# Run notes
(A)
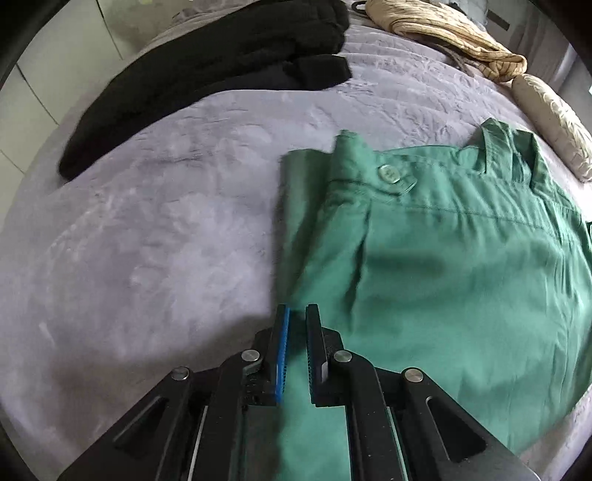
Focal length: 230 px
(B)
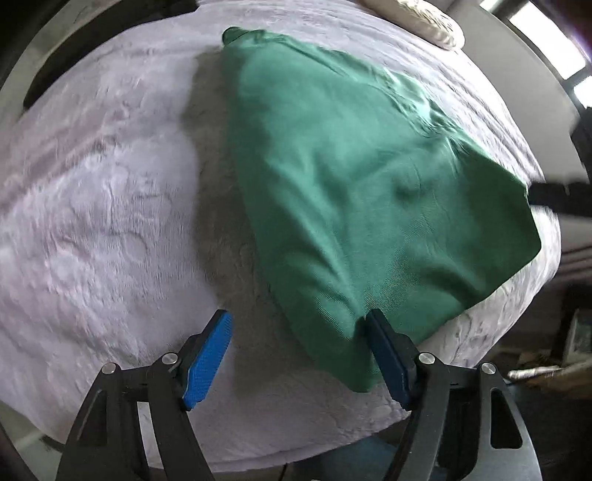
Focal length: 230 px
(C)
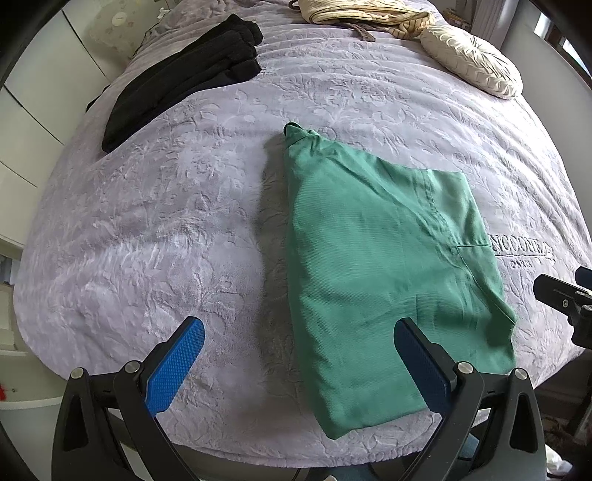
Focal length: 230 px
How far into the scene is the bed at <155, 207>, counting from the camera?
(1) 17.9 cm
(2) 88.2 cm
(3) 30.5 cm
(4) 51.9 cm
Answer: 3
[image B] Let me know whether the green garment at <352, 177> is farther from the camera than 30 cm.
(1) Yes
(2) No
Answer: 2
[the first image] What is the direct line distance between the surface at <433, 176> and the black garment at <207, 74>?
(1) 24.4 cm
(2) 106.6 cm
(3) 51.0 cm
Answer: 1
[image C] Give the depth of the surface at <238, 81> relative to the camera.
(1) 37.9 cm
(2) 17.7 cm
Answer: 1
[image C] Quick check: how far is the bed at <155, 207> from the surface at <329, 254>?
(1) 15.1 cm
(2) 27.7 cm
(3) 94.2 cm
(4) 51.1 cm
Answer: 2
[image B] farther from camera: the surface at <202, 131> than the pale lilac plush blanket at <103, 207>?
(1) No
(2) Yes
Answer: 2
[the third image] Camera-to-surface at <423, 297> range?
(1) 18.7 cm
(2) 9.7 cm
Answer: 1
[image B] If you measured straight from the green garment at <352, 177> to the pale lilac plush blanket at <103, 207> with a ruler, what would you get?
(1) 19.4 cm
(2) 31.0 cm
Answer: 1
